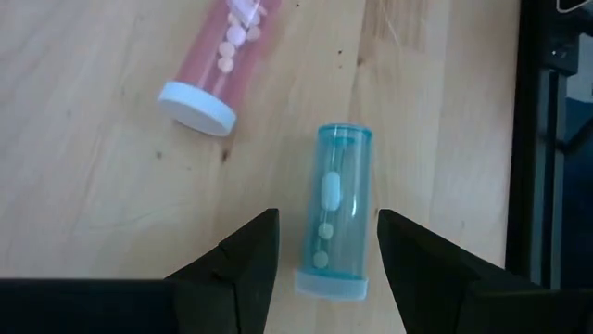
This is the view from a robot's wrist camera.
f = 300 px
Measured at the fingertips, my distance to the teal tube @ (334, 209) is 0.006 m.
